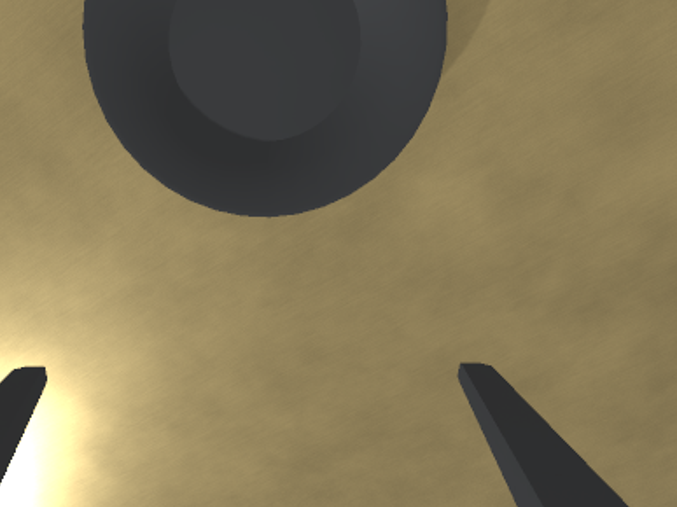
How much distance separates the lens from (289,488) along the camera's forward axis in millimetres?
390

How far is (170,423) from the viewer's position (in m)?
0.349

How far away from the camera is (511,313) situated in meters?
0.338

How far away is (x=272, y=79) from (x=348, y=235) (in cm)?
9.1

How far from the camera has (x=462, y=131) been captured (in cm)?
28.0

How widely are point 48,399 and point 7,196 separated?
0.137m

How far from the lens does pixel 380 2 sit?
23.7 centimetres

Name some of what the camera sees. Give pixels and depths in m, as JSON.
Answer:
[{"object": "plate", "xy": [265, 25], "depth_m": 0.239}]

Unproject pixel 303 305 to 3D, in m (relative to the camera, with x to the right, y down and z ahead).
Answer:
(-0.020, 0.029, 0.317)

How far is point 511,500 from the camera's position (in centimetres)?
42.0

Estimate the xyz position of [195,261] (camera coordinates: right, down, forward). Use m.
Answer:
(-0.077, 0.004, 0.295)

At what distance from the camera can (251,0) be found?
23.3 cm

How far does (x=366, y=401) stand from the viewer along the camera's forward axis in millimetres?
358
